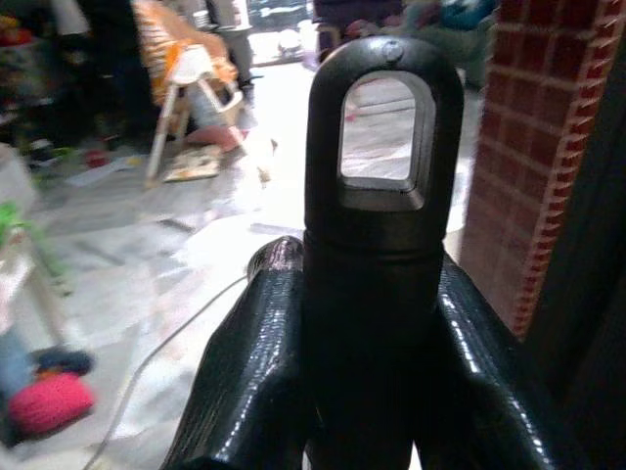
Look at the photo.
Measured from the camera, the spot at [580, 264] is twenty-two inches away.
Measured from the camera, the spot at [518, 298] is twenty-four inches away.
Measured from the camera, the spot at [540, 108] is twenty inches away.
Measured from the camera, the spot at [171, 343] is forty-six inches away.
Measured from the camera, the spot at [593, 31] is seventeen inches away.
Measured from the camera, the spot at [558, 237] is twenty-one inches away.
